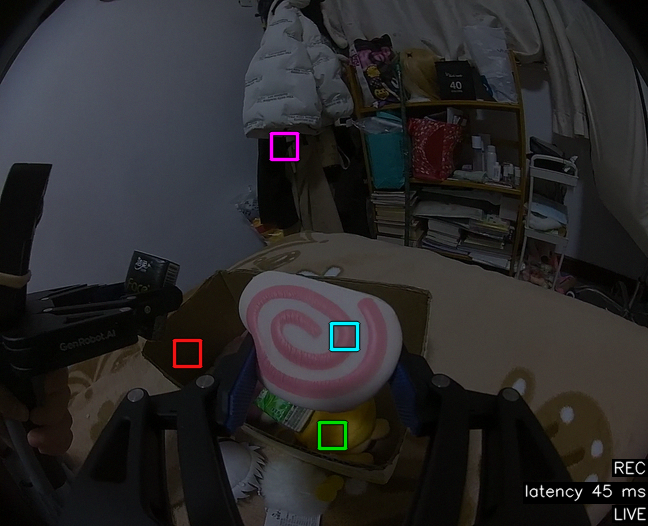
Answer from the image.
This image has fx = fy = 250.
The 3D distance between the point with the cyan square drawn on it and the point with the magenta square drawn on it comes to 110 centimeters.
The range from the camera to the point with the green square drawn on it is 16 centimeters.
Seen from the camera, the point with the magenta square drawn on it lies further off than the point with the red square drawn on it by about 76 centimeters.
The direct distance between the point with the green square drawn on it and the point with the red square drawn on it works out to 19 centimeters.
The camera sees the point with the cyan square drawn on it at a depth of 9 centimeters.
